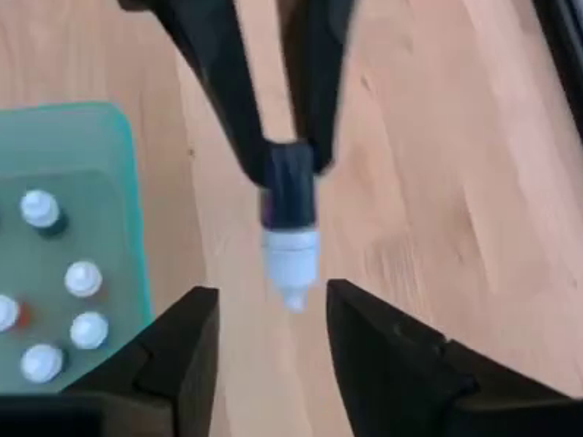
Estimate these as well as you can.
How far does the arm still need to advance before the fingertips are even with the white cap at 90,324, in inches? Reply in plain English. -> Only counting the approach direction, the white cap at 90,324 is forward of the fingertip plane by 4.1in.
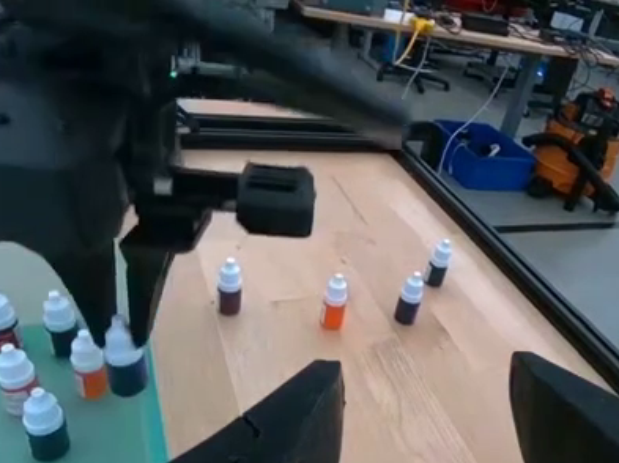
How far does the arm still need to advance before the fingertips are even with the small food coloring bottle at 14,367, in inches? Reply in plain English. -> Only counting the approach direction, the small food coloring bottle at 14,367 is forward of the fingertip plane by 5.9in.
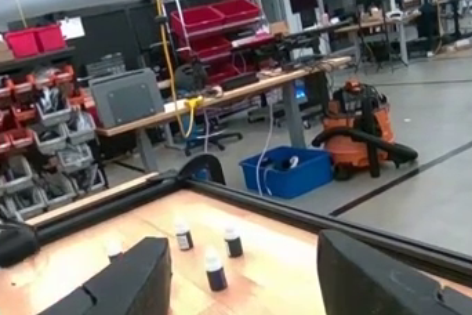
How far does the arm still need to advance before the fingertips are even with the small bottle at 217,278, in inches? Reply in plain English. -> Only counting the approach direction, the small bottle at 217,278 is forward of the fingertip plane by 12.0in.
